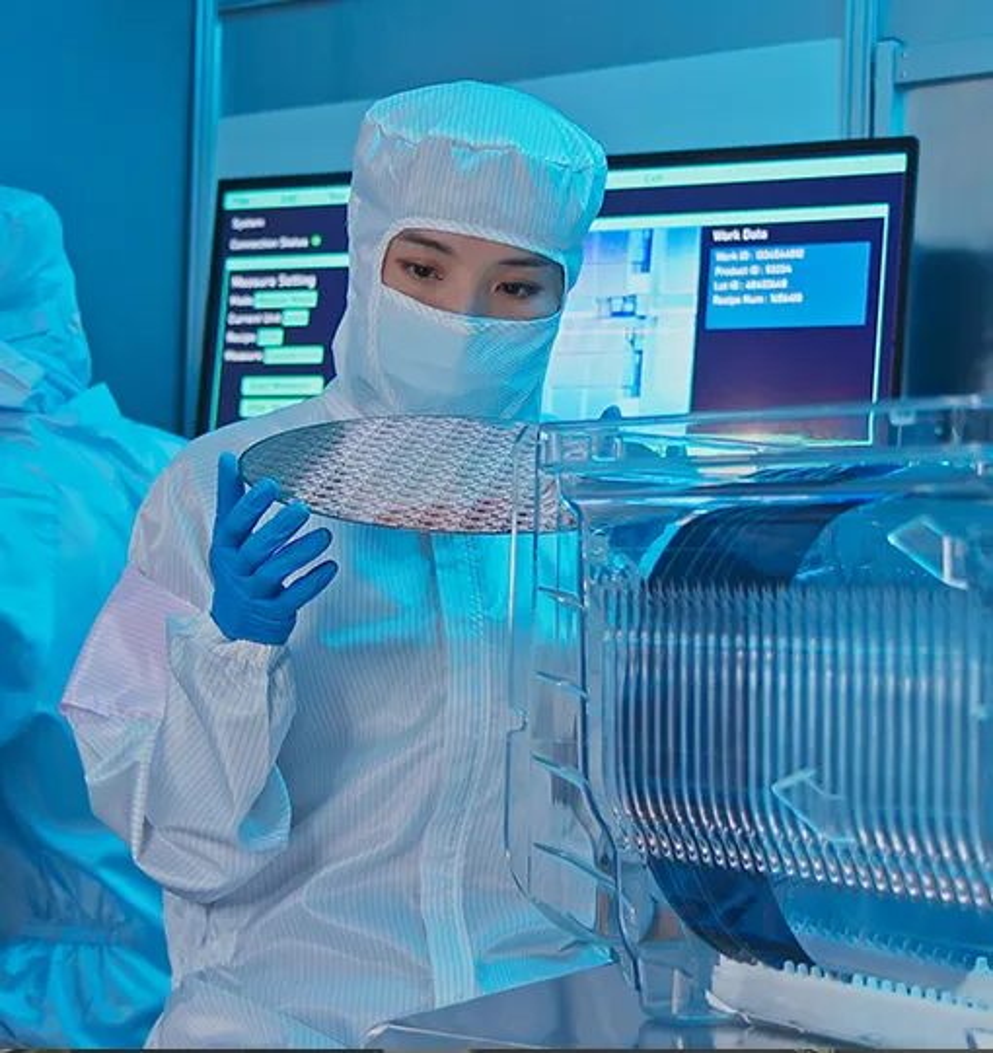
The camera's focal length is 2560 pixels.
* **the face mask located at (458, 361) depth value:** 7.2ft.
* **viewer distance to the blue latex glove located at (261, 561):** 6.4ft.
* **the person in blue cleanroom suit located at (368, 660) z-depth:** 7.2ft.
* **the person in blue cleanroom suit located at (368, 660) ↔ the face mask located at (458, 361) distance:** 0.9ft.
* **the computer monitor located at (643, 285) camera depth:** 9.8ft.
